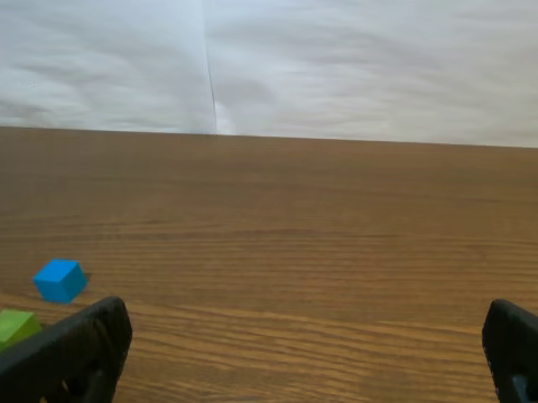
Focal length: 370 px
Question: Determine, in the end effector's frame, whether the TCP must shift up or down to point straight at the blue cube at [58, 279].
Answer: down

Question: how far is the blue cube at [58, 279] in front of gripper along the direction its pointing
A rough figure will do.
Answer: approx. 17 centimetres

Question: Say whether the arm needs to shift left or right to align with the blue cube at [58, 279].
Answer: left

